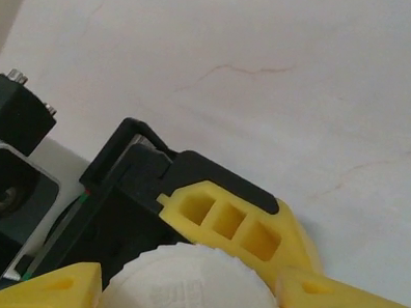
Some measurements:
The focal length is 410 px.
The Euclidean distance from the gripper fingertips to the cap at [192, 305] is 1.6 centimeters.
